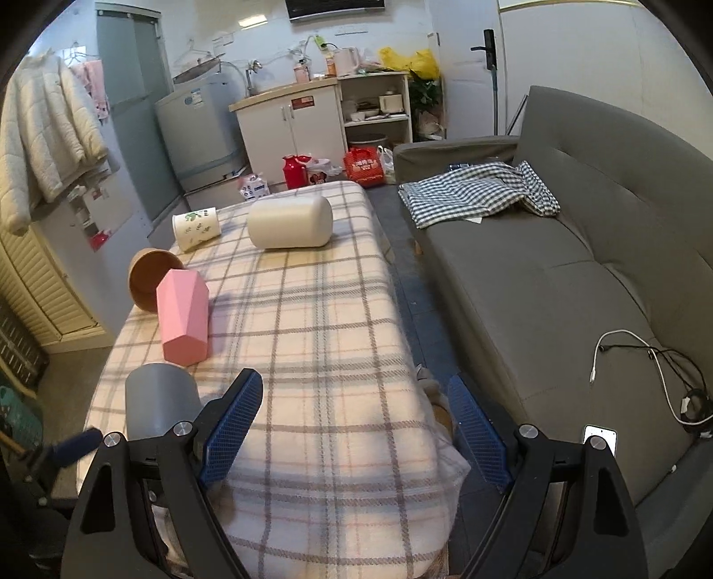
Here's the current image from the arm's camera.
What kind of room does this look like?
A small living area with a kitchenette

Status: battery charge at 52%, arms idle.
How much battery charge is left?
The battery charge is at 52%.

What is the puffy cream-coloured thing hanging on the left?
A padded jacket

Estimate the distance between the camera and the grey sofa seen at (557, 276). (Unit: cm)
approx. 53.6 cm

How far is the spot at (555, 317) located from the spot at (319, 116) (cm)?
approx. 179.1 cm

depth of the spot at (394, 201)
(Unit: cm)
approx. 156.5 cm

The grey sofa seen at (557, 276) is how far from the checked cloth seen at (481, 187) (cm)?
approx. 40.1 cm

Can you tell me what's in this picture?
Two gripper arms reach toward a cloth-covered table with several containers on it, beside a long couch, with cabinets and a door in the background.

